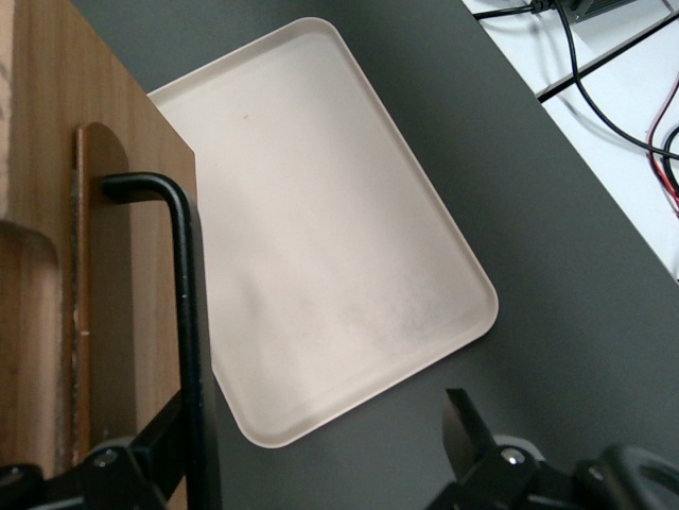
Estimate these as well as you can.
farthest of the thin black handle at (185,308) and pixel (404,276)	pixel (404,276)
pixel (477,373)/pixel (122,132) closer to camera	pixel (122,132)
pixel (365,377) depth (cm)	39
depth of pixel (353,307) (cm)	40
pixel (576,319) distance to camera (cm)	39
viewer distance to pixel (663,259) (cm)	40
